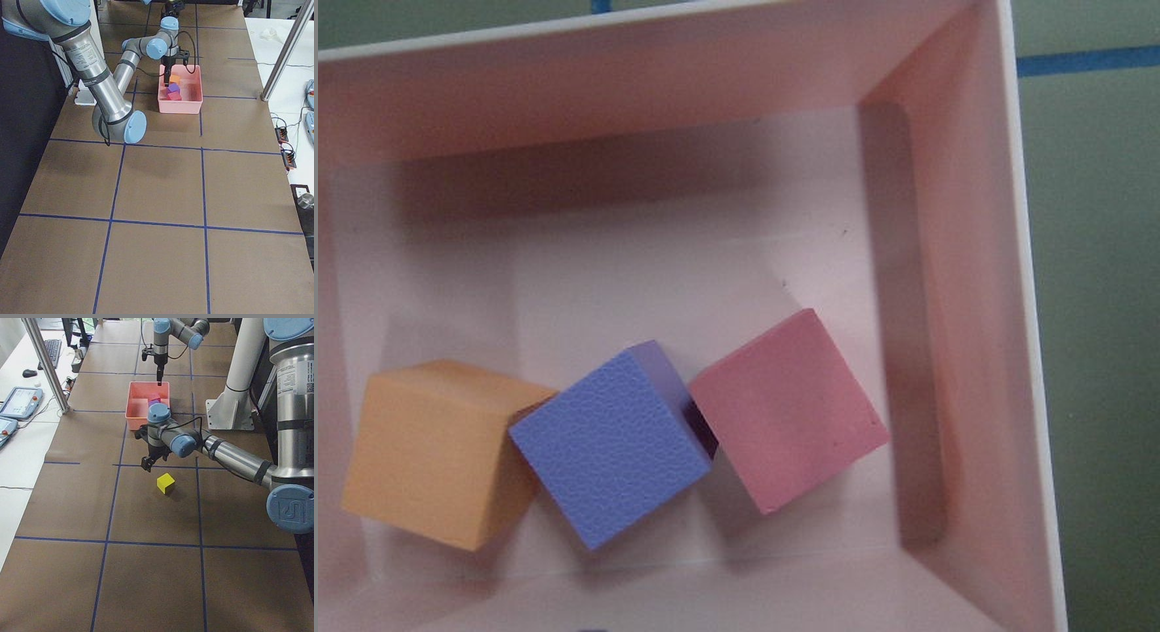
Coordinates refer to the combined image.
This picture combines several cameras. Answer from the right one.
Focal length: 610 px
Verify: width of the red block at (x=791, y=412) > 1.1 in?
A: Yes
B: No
A
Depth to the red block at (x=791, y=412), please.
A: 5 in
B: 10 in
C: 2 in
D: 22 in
B
